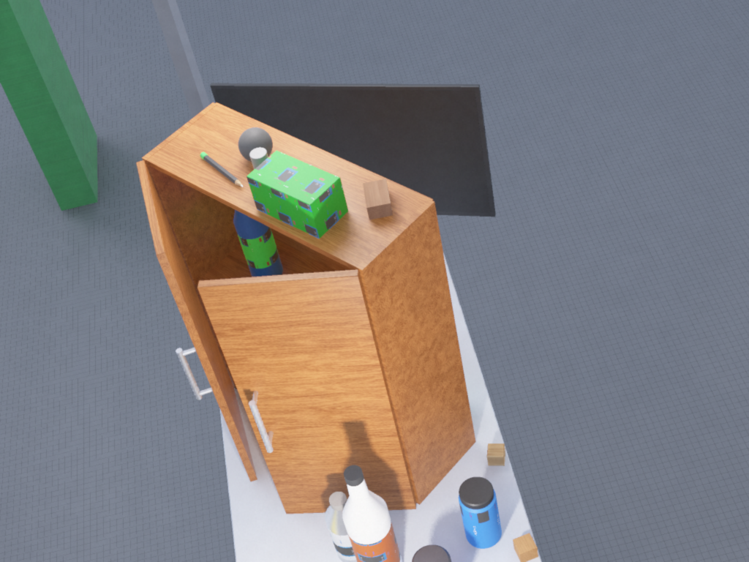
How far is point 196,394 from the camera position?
2.120m

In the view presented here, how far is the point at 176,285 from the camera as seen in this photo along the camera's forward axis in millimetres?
1902

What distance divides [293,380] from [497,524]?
457mm

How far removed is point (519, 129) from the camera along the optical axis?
13.507 feet

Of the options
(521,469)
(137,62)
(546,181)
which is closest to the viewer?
(521,469)

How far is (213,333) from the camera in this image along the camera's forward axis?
2.340 metres

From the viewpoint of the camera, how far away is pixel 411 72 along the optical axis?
4.447m

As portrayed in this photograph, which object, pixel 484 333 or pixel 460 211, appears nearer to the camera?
pixel 460 211

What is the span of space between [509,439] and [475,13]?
6.704 ft

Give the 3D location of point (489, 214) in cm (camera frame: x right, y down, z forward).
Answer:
(24.3, -14.0, 251.7)

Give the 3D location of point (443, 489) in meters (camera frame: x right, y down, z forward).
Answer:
(0.128, 0.385, 2.208)

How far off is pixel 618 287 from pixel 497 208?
0.523 metres

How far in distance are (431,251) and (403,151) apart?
602 mm

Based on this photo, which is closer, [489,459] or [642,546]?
[489,459]

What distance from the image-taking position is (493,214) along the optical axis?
251.3 cm

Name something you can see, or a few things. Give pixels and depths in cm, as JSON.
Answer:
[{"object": "block", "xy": [496, 454], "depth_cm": 220.5}, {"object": "pencil", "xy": [220, 169], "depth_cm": 195.4}]

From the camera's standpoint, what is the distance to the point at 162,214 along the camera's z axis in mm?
2052

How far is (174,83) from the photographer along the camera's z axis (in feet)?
15.259
